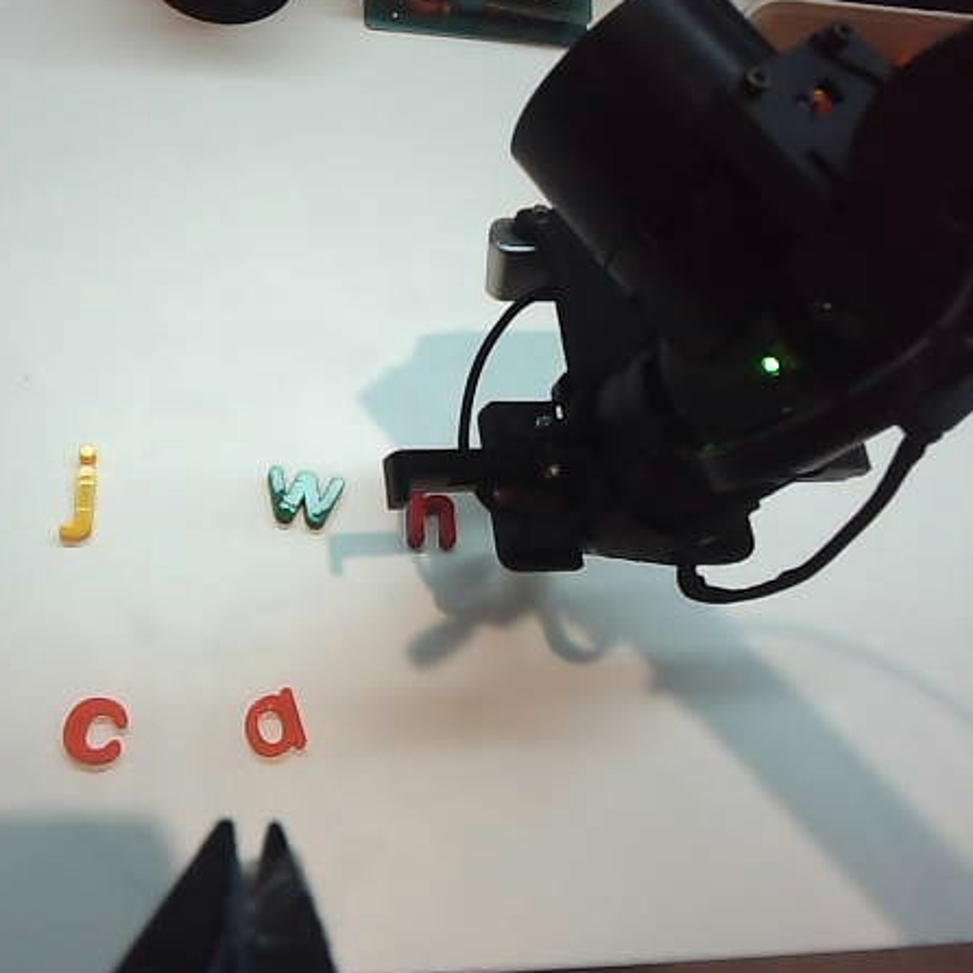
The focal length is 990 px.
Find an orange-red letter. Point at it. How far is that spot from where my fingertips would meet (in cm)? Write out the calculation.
Where the fingertips would meet: at (246, 860), depth ~ 9.5 cm
Orange-red letter: at (278, 705), depth ~ 38.1 cm
Ahead = object depth - fingertip depth = 38.1 - 9.5 = 28.6 cm
Right of the fingertips ~ -1.6 cm
Down from the fingertips ~ 5.6 cm
Straight-line distance = sqrt(ahead**2 + right**2 + down**2) = sqrt(28.6**2 + (-1.6)**2 + 5.6**2) = 29.2 cm
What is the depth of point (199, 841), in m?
0.358
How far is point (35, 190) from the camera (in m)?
0.477
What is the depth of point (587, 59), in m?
0.224
